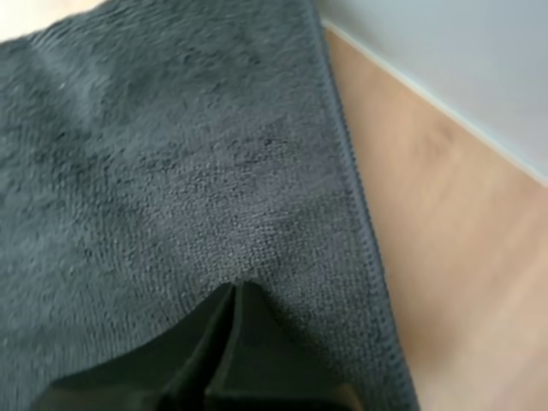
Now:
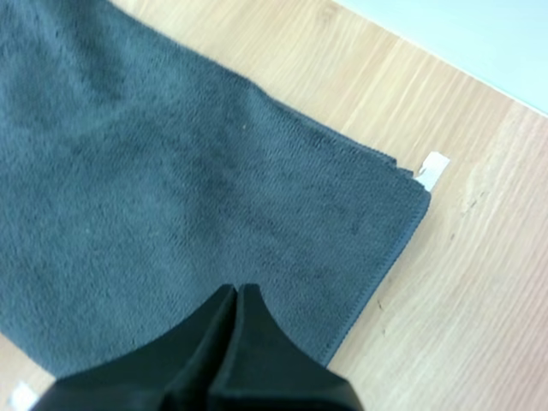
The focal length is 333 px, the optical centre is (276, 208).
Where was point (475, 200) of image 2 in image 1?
out of view
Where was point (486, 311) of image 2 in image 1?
out of view
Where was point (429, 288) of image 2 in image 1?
out of view
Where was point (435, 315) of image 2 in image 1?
out of view
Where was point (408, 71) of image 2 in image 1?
out of view
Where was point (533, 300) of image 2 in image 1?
out of view
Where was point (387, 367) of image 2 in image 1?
out of view
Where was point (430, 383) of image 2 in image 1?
out of view
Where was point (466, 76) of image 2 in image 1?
out of view
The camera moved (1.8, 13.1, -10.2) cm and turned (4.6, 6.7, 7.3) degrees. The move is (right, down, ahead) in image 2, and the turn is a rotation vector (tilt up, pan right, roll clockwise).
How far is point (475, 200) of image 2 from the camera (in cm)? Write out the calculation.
Match in image 1: out of view, so can't triangulate
Depth by eye ≈ 19.1 cm
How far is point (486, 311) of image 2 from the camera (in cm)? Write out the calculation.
Match in image 1: out of view, so can't triangulate
Depth by eye ≈ 17.8 cm
